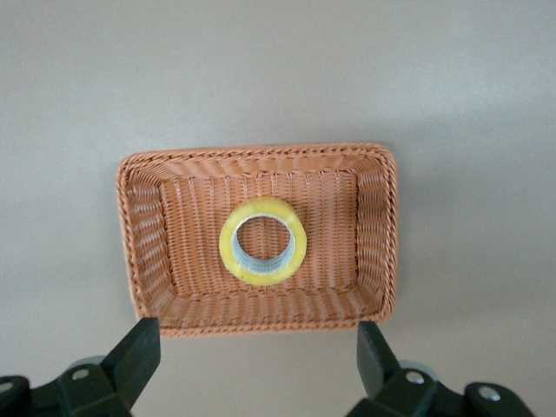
What is the distance between the camera and the point at (490, 118)?
Answer:
0.468m
Range to the point at (504, 115)?
Answer:
0.468m
Can you measure the tape at (224, 244) to the point at (426, 64)?
Answer:
0.361m
Checking: how far is the point at (490, 118) from the point at (519, 182)?
Answer:
0.104m
is the tape at (224, 244) more distant from the lens than the point at (217, 355)
Answer:
No
I'd like the distance from the camera to the point at (64, 51).
Answer:
0.433m
Not the pixel distance, the real one: how far is the point at (64, 51) from the point at (191, 305)?
Answer:
0.379m
